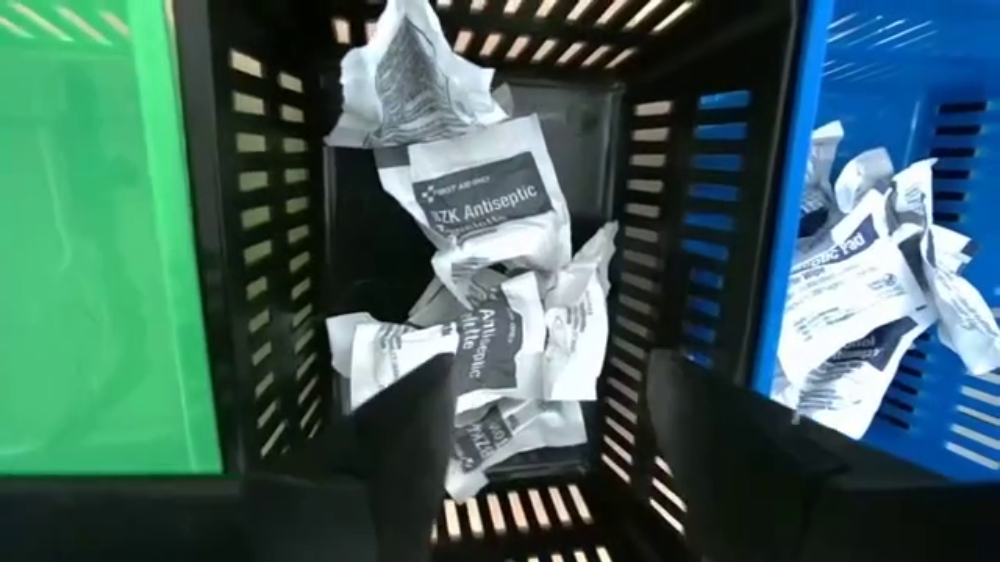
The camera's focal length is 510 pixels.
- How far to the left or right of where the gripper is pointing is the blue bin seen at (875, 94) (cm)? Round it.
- Roughly 11 centimeters right for the blue bin seen at (875, 94).
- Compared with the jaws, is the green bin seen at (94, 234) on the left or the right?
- Confirmed: left.
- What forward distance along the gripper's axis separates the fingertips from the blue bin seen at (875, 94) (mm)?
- Roughly 78 millimeters ahead of the tips.
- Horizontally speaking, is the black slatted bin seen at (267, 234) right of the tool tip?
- nope
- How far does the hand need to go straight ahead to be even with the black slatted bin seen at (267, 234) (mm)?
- The black slatted bin seen at (267, 234): 5 millimeters.
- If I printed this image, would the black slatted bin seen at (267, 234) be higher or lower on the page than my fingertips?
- In the image, the black slatted bin seen at (267, 234) appears higher than the fingertips.
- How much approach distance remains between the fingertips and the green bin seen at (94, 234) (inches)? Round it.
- About 1 inch along the axis.
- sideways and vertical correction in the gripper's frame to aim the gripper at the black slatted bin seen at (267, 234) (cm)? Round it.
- To center the black slatted bin seen at (267, 234) on the tool axis, the gripper moves 6 centimeters left and 3 centimeters up.
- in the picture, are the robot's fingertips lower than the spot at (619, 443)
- Nope.
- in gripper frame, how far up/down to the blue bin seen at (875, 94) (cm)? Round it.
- The TCP, moving up or down in gripper coordinates to center on the blue bin seen at (875, 94), needs to go 6 centimeters up.
